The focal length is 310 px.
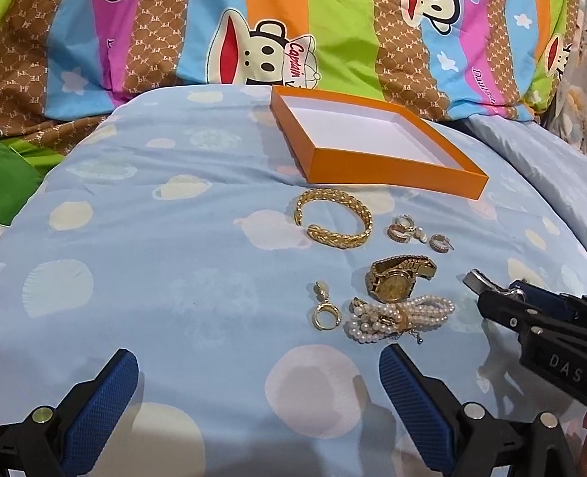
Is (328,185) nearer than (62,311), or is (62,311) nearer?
(62,311)

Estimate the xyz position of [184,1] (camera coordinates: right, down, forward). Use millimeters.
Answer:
(-193, -476, 442)

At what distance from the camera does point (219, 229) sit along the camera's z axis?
7.62 inches

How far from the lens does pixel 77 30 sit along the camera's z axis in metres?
0.356

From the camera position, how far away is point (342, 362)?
139 mm

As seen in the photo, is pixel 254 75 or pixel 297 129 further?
pixel 254 75

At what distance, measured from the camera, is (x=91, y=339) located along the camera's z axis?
0.391 ft

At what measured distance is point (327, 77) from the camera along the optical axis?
55.2cm

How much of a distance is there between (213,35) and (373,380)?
0.590 meters

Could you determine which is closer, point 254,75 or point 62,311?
point 62,311

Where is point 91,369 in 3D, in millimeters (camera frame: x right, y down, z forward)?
(-91, 59, 108)

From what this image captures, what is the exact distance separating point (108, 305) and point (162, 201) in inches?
3.66

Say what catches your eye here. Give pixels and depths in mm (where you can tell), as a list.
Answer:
- pearl bracelet (398,318)
- gold watch (401,278): 169 mm
- striped cartoon quilt (256,12): 464 mm
- gold ring earring (327,313)
- empty orange tray (386,176): 258 mm
- gold bangle (333,218)

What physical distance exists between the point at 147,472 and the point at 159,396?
1.38 inches

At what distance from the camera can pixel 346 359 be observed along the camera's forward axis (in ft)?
0.461

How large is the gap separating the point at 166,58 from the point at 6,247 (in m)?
0.465

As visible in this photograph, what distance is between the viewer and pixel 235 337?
0.139 meters

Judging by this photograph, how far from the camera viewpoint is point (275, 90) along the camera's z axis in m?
0.352
